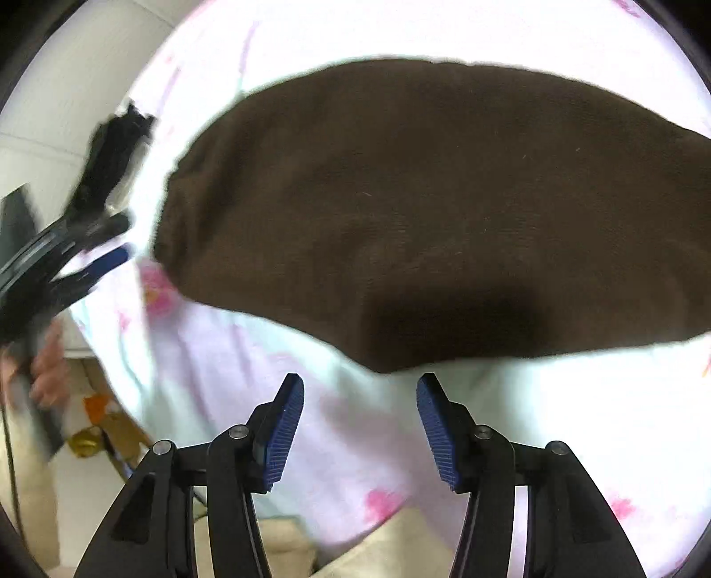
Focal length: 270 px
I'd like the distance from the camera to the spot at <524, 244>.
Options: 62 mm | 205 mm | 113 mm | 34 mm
113 mm
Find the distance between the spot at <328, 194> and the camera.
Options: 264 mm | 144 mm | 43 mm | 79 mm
144 mm
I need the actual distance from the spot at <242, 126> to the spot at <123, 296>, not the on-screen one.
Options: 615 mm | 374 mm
374 mm
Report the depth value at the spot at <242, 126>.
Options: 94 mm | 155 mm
155 mm
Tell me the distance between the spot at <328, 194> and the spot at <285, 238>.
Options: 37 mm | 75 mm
37 mm
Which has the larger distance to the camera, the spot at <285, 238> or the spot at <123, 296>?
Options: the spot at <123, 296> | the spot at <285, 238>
the spot at <123, 296>
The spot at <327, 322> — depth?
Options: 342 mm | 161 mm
161 mm
